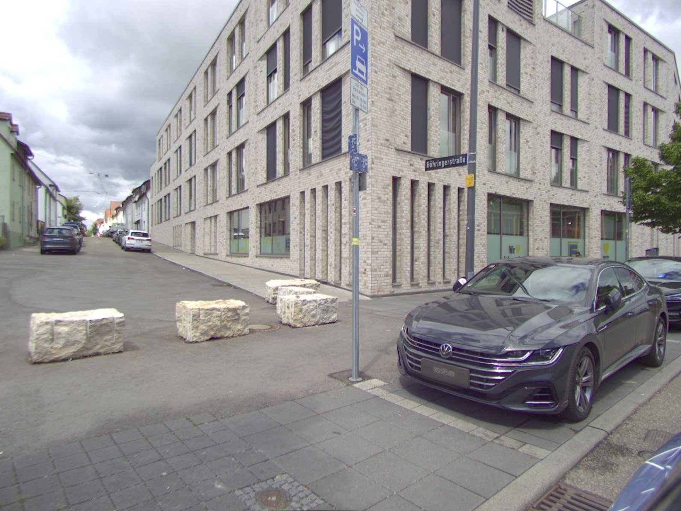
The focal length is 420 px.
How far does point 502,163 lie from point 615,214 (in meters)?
11.8

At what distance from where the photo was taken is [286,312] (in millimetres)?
7750

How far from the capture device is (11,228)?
26.5 m

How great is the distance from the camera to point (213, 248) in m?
27.5

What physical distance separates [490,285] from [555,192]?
16.6 m

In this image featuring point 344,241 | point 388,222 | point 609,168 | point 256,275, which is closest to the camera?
point 388,222

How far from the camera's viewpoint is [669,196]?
13273 mm

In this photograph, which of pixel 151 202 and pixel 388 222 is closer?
pixel 388 222

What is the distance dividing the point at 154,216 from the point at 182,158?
16.9m

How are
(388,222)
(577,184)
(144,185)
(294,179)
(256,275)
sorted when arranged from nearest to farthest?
(388,222) → (256,275) → (294,179) → (577,184) → (144,185)

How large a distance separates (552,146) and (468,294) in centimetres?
1818

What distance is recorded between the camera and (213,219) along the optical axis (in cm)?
2740

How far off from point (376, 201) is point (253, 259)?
10.2 metres

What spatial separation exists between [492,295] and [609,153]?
2364 centimetres

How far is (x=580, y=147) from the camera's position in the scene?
2192 cm

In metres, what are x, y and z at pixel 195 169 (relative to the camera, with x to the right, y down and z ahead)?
(-10.99, -6.22, 31.30)

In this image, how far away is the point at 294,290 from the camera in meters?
8.85

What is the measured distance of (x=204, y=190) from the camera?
96.0 feet

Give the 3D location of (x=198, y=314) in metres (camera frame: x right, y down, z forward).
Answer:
(-2.11, 0.85, 6.19)

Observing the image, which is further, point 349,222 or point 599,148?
point 599,148

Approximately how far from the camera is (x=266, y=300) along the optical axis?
33.2 ft

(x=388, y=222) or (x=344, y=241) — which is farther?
(x=344, y=241)

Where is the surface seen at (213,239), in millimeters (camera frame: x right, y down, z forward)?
(-8366, -966, 27360)
